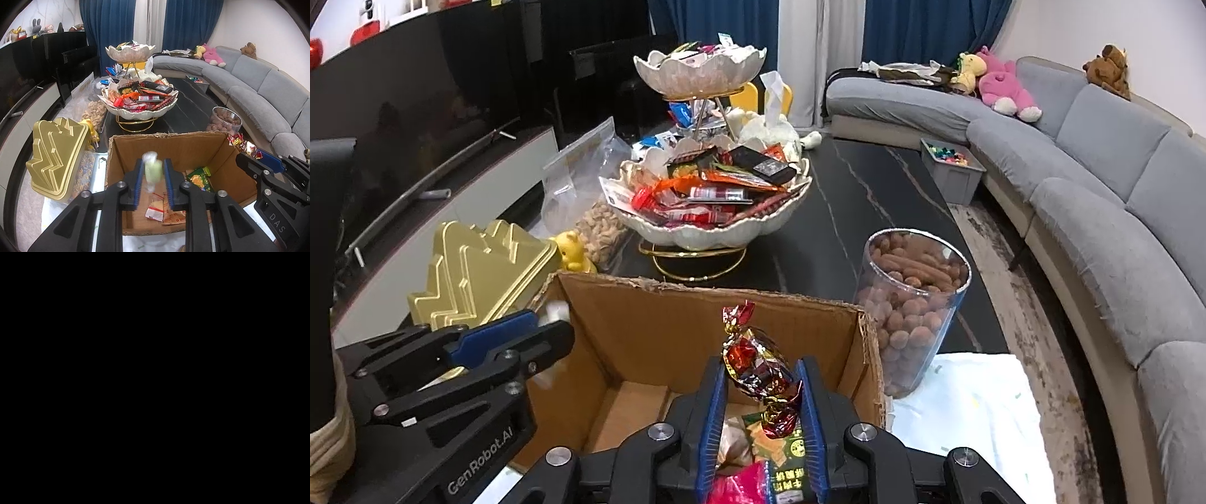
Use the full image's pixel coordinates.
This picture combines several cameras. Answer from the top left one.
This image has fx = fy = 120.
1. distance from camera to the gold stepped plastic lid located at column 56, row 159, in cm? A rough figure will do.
That's 17 cm.
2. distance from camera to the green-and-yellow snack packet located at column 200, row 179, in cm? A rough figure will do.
That's 26 cm.
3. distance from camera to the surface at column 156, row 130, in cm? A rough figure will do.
That's 43 cm.
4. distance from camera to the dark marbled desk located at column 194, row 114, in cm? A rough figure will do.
That's 52 cm.
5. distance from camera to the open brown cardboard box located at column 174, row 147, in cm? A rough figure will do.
That's 22 cm.
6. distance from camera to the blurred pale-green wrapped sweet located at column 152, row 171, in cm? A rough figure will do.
That's 11 cm.
